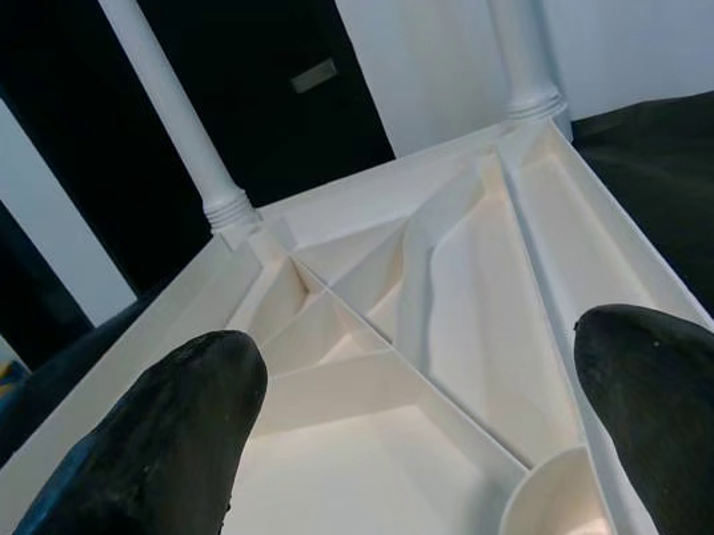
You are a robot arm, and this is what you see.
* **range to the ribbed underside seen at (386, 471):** 201 millimetres
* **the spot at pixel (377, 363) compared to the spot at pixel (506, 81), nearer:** the spot at pixel (377, 363)
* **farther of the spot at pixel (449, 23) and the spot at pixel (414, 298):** the spot at pixel (449, 23)
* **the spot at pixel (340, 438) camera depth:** 229 millimetres
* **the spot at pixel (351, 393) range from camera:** 243 millimetres
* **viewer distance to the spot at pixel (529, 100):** 473 millimetres
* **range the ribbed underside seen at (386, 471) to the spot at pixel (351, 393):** 49 millimetres
